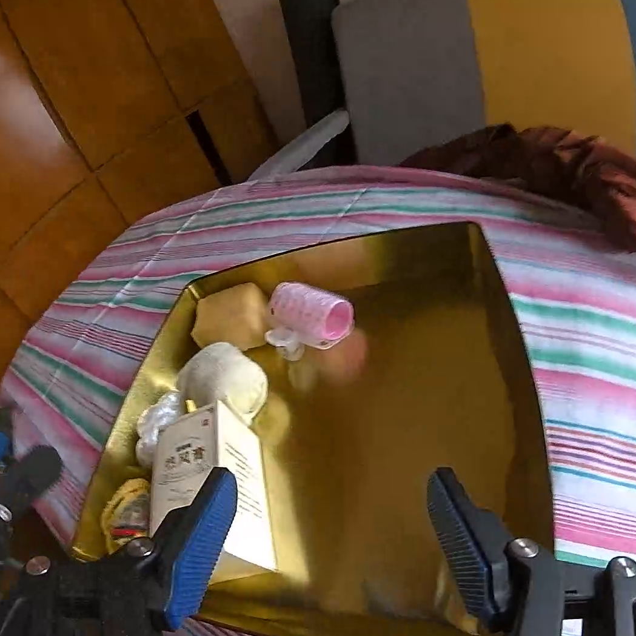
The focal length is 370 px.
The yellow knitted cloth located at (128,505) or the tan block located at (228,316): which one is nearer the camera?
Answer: yellow knitted cloth
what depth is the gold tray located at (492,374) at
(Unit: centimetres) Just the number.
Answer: 22.9
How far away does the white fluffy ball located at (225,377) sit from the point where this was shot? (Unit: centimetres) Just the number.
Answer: 24.5
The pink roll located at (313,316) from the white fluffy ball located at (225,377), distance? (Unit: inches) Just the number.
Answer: 3.1
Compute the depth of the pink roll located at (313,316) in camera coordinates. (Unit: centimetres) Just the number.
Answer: 27.3
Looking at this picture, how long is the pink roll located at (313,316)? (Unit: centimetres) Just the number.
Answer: 7.2
